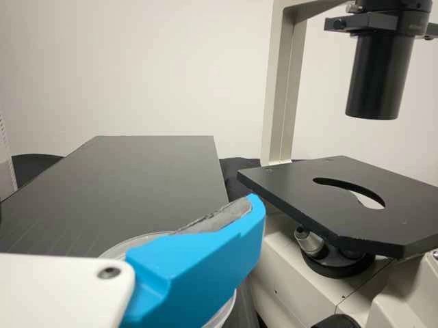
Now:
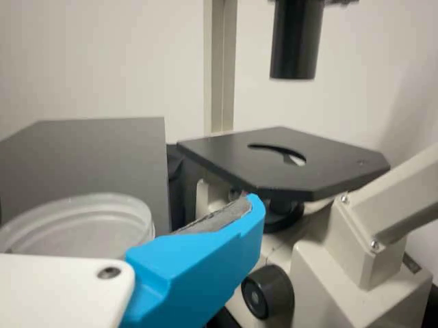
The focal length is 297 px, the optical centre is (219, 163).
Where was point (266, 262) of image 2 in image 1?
[335, 310]
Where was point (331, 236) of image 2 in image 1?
[418, 294]
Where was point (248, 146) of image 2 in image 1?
[314, 181]
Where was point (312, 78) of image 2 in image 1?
[395, 118]
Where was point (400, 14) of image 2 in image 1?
out of view
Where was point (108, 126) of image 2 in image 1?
[161, 145]
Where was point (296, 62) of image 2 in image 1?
[378, 102]
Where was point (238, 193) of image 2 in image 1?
[306, 233]
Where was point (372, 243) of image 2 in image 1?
out of view
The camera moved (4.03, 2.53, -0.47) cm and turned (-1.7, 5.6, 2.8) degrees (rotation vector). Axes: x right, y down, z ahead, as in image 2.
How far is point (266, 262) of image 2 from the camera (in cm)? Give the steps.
In image 1: (335, 310)
Lens distortion: small
Without the rotation = (335, 310) rotated by (1.7, -5.6, -2.8) degrees = (308, 290)
Shift in x = 308 - 266 = 42 px
Pixels from centre = 308 - 219 = 89 px
Depth = (focal length · move right - pixels from centre · move ahead) / shift = (297 · 4.03 - 89 · (-0.47)) / 42 = (1196.91 - (-41.83)) / 42 = 1238.74 / 42 = 29.5 cm
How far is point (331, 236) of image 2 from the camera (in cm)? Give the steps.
In image 1: (418, 294)
Lens distortion: small
Without the rotation = (418, 294) rotated by (1.7, -5.6, -2.8) degrees = (382, 268)
Shift in x = 382 - 331 = 51 px
Pixels from centre = 382 - 219 = 163 px
Depth = (focal length · move right - pixels from centre · move ahead) / shift = (297 · 4.03 - 163 · (-0.47)) / 51 = (1196.91 - (-76.61)) / 51 = 1273.52 / 51 = 25.0 cm
